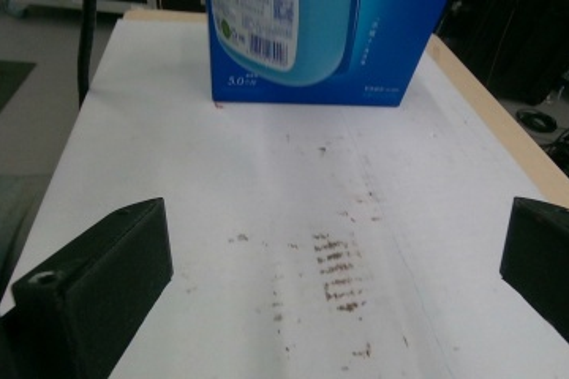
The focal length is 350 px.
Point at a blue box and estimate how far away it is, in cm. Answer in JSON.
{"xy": [339, 57], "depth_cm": 39.2}
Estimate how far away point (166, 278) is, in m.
0.091
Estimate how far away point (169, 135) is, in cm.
36.2
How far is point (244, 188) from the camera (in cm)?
32.8
